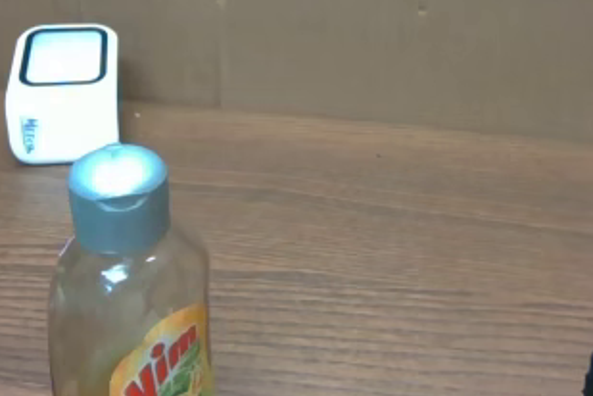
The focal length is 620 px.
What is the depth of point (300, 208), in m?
0.48
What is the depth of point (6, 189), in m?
0.49
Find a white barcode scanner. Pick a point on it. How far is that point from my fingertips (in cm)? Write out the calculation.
Where the fingertips would meet: pixel (288, 368), depth ~ 9.5 cm
White barcode scanner: pixel (62, 72), depth ~ 53.5 cm
Ahead = object depth - fingertip depth = 53.5 - 9.5 = 44.0 cm
Right of the fingertips ~ -19.6 cm
Down from the fingertips ~ -9.3 cm
Total distance = sqrt(ahead**2 + right**2 + down**2) = sqrt(44.0**2 + (-19.6)**2 + (-9.3)**2) = 49.1 cm
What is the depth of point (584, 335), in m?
0.36
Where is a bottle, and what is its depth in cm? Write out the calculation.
Location: (127, 298)
Opposite edges: (51, 321), (208, 313)
Apparent span = sqrt((208 - 51)**2 + (321 - 313)**2) = 157 px
Actual span ~ 5.3 cm
Distance from the camera = focal length * actual span / apparent span = 620 * 5.3 / 157 = 20.9 cm
